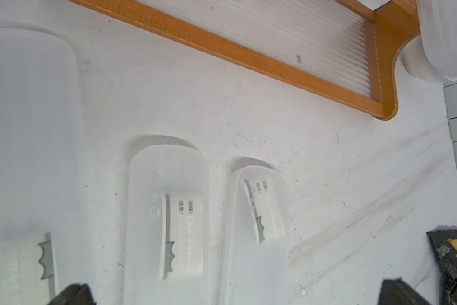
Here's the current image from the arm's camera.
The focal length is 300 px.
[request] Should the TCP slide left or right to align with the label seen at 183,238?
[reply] Left
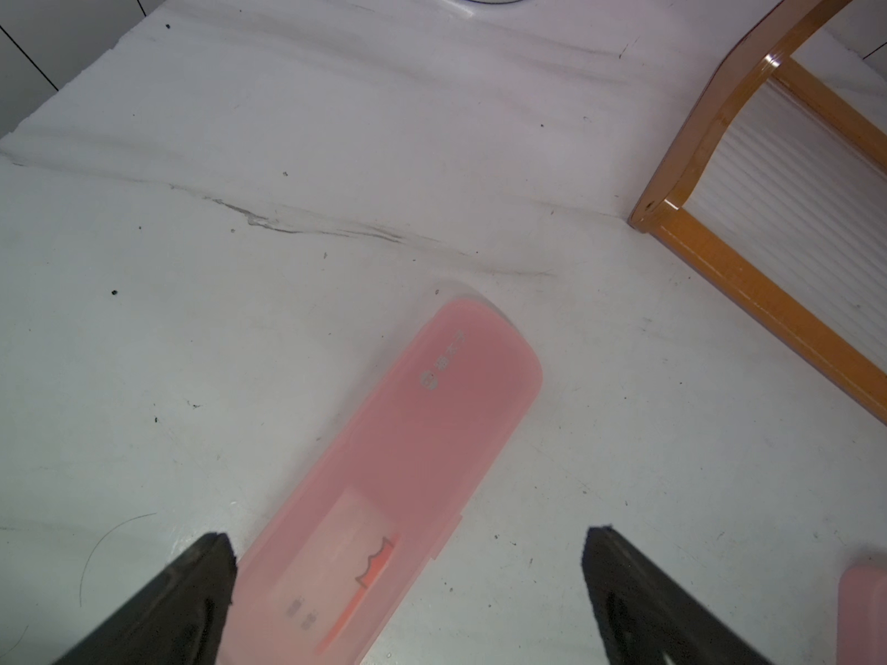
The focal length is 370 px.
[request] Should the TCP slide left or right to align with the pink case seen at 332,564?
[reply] Left
